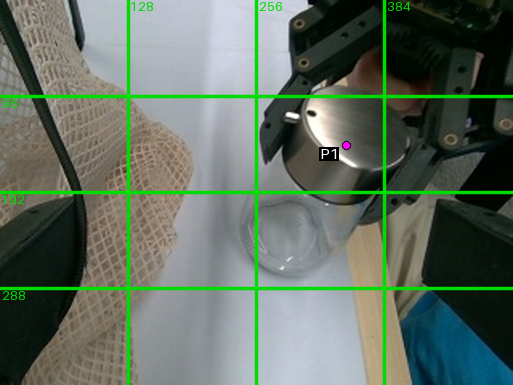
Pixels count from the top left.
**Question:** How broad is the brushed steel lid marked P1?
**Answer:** 0.045m

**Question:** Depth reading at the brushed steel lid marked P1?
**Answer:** 0.143m

